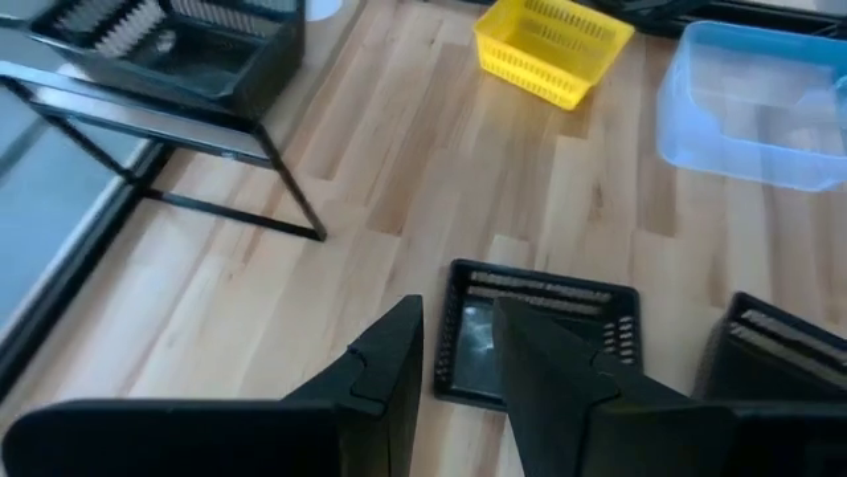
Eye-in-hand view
Please report the distance between the lens and the black basket at pixel (204, 53). [cm] Use a full sentence.
The camera's distance to the black basket at pixel (204, 53) comes out to 33.7 centimetres.
Which way to the black basket at pixel (204, 53) from the tool tip, left or right? Use a full sentence.
Horizontally, the black basket at pixel (204, 53) is offset from the gripper to the left.
What vertical correction in the tool frame aligns the tool tip with the black basket at pixel (204, 53) in cm? Use a full sentence.
In the eye-in-hand camera, the up/down gap between the gripper's aim and the black basket at pixel (204, 53) is 8.1 centimetres up.
